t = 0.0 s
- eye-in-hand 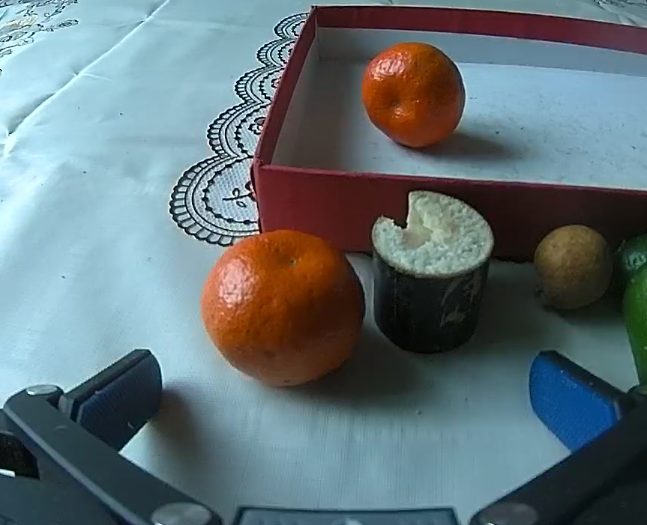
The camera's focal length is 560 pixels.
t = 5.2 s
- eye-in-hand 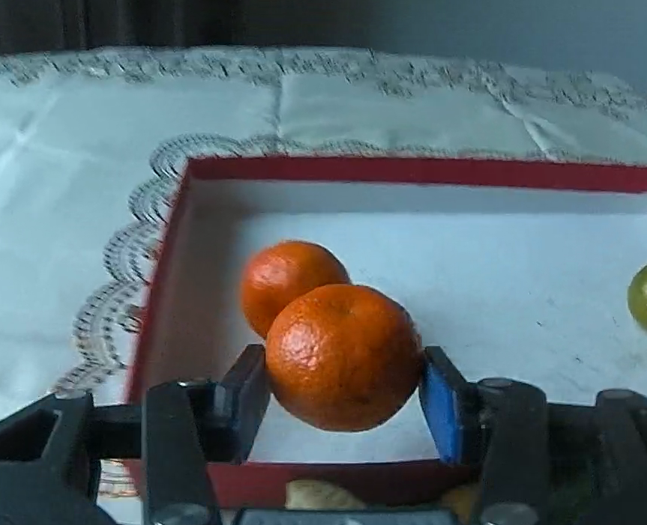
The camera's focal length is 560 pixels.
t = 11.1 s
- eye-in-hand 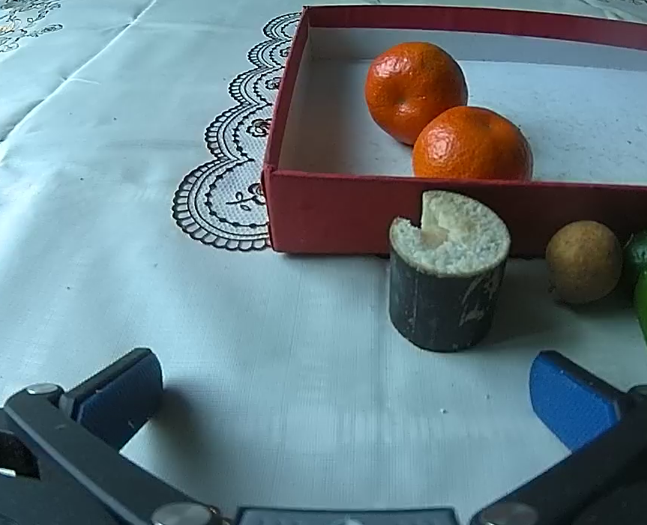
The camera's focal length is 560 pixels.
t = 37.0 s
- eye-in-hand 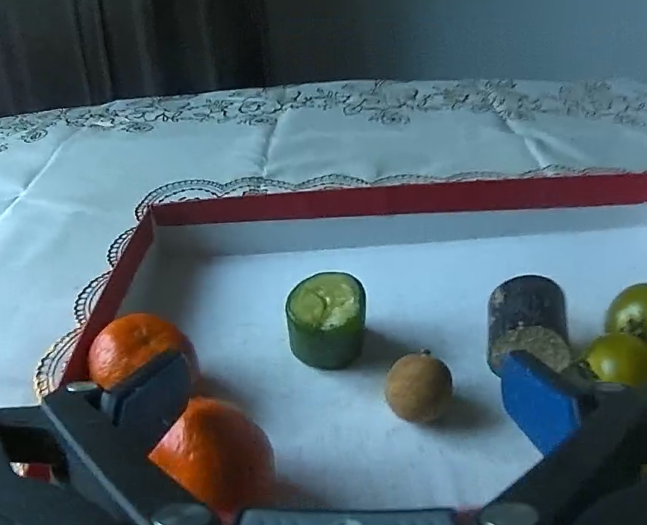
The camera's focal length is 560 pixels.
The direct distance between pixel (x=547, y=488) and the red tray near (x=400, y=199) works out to 24 cm.
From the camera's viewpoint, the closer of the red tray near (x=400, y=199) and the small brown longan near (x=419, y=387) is the small brown longan.
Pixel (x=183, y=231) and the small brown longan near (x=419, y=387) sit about 17 cm from each other.
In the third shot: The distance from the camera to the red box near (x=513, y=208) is 17 cm.
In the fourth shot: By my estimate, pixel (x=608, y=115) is 48 cm from the camera.
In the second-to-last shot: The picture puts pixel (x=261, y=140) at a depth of 25 cm.
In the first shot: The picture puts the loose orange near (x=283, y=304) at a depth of 14 cm.
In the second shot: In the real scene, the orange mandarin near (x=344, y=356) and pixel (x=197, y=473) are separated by 6 cm, point to point.
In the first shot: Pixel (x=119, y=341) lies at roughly 17 cm from the camera.
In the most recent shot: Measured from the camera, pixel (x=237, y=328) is 26 cm away.
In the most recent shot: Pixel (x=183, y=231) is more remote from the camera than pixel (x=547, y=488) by 23 cm.
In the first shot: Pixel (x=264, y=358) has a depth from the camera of 14 cm.
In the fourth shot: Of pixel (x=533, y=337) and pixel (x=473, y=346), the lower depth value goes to pixel (x=533, y=337).
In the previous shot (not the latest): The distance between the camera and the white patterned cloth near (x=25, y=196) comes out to 22 cm.
